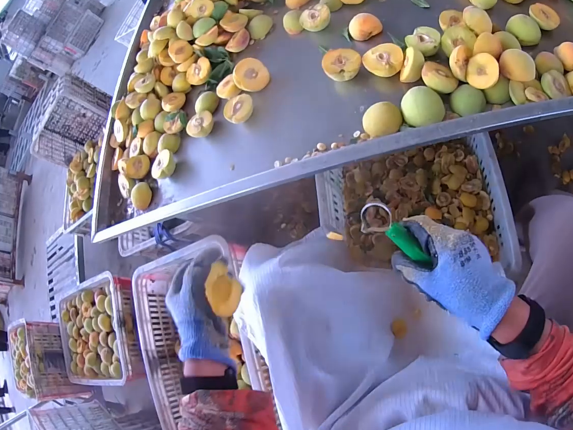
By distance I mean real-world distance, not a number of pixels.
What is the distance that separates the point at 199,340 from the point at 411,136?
1.198 feet

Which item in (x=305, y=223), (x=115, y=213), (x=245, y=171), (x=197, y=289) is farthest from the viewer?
(x=305, y=223)

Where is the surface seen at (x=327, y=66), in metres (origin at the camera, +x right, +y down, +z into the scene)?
(0.067, -0.255, 0.491)

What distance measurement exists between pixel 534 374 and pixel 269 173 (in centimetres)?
43.8

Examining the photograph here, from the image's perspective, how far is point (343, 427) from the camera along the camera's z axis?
0.324 metres

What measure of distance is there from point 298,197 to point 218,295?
0.612 metres

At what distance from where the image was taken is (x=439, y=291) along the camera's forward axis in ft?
0.842

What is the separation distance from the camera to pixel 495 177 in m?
0.482

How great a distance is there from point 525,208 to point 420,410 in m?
0.566

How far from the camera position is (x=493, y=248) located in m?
0.533

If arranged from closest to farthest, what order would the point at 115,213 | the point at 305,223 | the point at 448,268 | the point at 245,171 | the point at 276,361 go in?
1. the point at 448,268
2. the point at 276,361
3. the point at 245,171
4. the point at 115,213
5. the point at 305,223

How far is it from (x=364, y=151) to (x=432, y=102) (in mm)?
134

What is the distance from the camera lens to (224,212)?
107.1 centimetres

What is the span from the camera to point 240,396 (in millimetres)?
321

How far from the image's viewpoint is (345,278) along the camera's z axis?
0.455m

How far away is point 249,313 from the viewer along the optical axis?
0.476m

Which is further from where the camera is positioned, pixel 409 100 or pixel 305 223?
pixel 305 223

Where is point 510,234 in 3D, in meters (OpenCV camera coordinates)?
(0.389, 0.032, 0.443)

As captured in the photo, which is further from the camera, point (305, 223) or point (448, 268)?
point (305, 223)

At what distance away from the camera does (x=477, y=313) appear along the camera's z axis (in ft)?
0.753

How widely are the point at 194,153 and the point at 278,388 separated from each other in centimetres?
49.5

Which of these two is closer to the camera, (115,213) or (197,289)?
(197,289)

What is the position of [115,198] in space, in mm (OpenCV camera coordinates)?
(-467, -46, 760)
